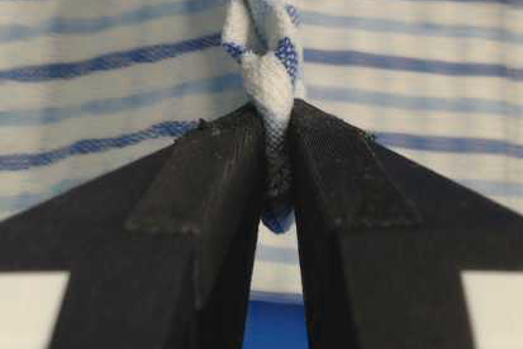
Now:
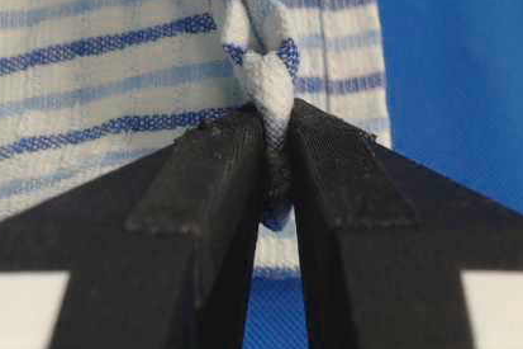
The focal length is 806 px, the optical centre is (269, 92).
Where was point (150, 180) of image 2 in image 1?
on the gripper
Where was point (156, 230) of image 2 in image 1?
on the gripper
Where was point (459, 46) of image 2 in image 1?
out of view
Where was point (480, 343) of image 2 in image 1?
on the gripper
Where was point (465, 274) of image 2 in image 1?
on the gripper
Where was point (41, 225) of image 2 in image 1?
on the gripper
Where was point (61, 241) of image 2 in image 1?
on the gripper
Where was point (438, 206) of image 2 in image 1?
on the gripper
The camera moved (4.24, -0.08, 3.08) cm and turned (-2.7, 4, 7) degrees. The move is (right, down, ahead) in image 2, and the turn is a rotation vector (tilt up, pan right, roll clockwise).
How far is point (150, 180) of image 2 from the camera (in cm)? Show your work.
Match in image 1: it moves with the camera, so can't triangulate
Depth ≈ 10.9 cm
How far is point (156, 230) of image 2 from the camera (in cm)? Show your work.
Match in image 1: it moves with the camera, so can't triangulate
Depth ≈ 9.0 cm
